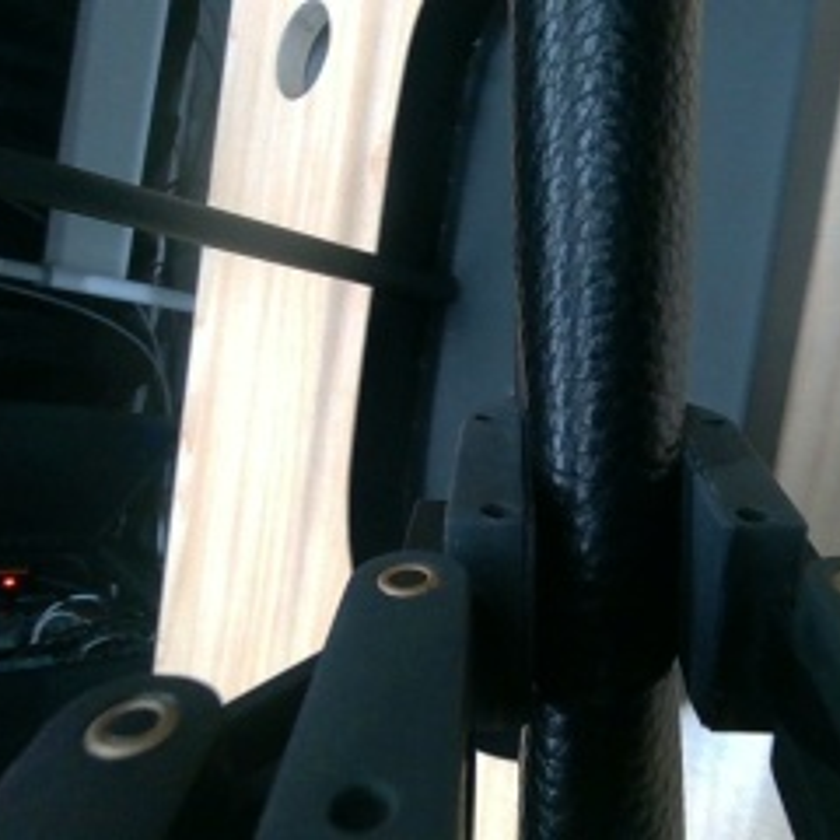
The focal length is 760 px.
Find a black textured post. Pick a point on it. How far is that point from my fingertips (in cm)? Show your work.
Where the fingertips would meet: at (583, 470), depth ≈ 11.4 cm
Black textured post: at (603, 50), depth ≈ 8.2 cm
Forward = object depth − fingertip depth = 8.2 − 11.4 = -3.2 cm
Right of the fingertips ≈ 0.0 cm
Down from the fingertips ≈ -4.8 cm
Straight-line distance = √(forward² + right² + down²) = √((-3.2)² + 0.0² + (-4.8)²) = 5.8 cm
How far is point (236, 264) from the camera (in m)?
0.43
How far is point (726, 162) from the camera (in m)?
0.23
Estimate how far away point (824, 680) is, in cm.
6.5
